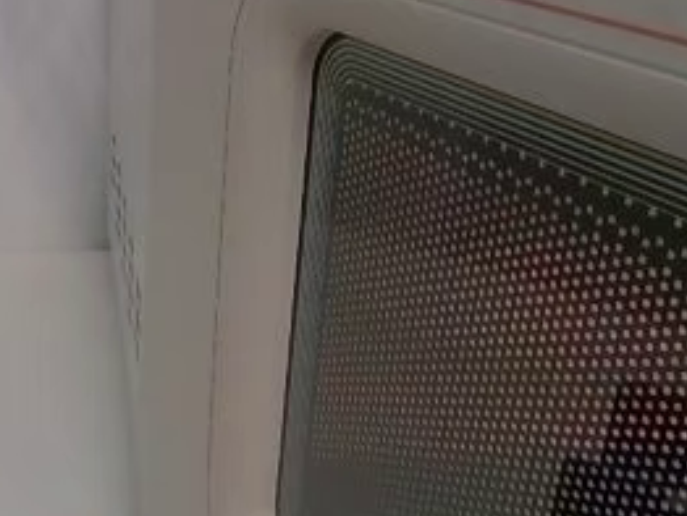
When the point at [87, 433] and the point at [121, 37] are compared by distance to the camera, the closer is the point at [87, 433].
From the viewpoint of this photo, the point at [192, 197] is 25.7 centimeters away.
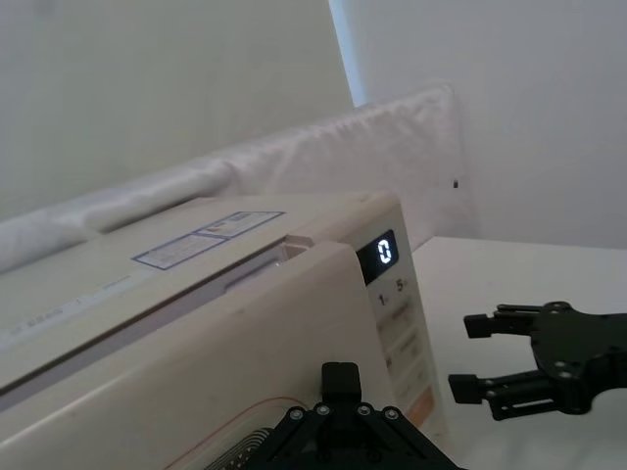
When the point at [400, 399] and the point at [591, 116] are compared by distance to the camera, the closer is the point at [400, 399].
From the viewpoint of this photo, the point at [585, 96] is 66.2 centimeters away.
